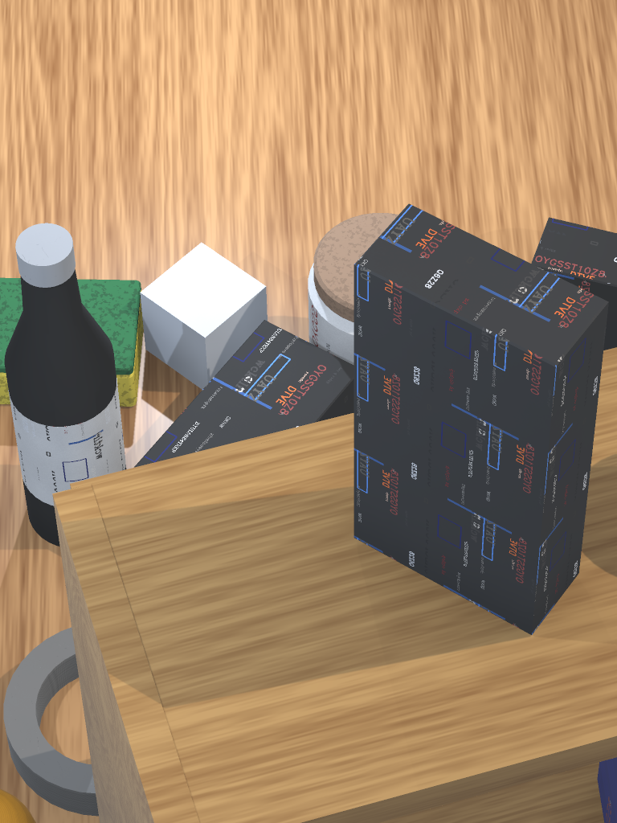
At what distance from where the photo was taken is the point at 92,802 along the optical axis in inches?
58.49

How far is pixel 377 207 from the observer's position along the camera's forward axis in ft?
5.80

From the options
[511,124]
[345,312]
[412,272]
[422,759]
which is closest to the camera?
[412,272]

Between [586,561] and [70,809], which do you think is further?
[70,809]

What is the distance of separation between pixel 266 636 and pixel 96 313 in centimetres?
50.7

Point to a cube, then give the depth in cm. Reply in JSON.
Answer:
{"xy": [201, 313], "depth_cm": 164.6}

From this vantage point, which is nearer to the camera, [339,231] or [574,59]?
[339,231]

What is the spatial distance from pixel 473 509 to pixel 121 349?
0.53 m

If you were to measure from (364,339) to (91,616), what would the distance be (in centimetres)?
18.8

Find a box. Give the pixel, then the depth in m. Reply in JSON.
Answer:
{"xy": [473, 415], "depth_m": 1.107}

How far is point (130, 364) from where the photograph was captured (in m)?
1.64

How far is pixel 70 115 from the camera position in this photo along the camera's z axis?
71.80 inches

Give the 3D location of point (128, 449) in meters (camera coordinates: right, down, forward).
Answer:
(-0.107, 0.023, 1.651)

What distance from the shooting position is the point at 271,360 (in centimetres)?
159.9

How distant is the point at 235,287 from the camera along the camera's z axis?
165.9 cm

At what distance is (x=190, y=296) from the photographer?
65.15 inches

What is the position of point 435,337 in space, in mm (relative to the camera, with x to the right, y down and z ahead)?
(50, -29, 1086)

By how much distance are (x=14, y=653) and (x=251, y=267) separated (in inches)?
12.44

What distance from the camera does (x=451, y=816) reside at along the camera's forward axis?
4.833 feet
